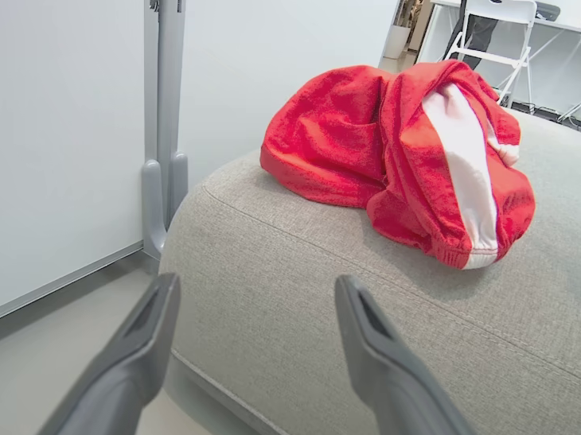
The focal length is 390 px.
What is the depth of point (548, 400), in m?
0.27
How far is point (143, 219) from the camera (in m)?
0.73
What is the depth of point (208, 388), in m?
0.48
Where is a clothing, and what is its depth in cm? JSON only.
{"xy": [392, 144], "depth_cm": 29.6}
